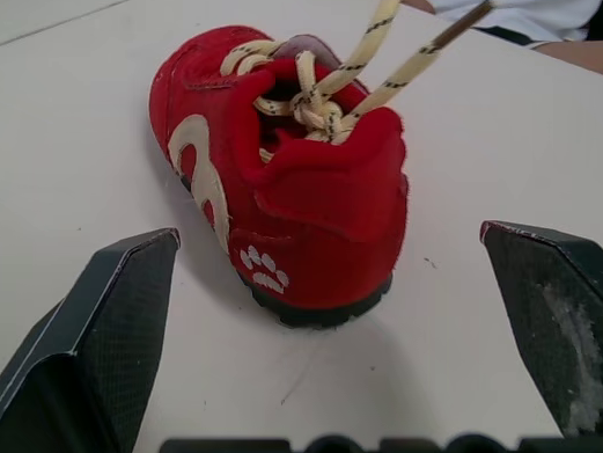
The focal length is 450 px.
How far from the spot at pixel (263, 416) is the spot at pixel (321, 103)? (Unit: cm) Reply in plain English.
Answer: My estimate is 9.7cm.
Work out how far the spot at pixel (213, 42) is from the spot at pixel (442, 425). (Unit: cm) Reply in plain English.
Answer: Looks like 17.1cm.
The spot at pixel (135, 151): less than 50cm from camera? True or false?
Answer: True.
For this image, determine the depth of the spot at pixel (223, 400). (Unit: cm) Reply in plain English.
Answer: 14.2cm.
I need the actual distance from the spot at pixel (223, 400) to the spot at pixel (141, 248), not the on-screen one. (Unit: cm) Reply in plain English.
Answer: Estimated: 7.9cm.
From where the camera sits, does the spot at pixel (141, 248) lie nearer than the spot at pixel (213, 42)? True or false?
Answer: True.
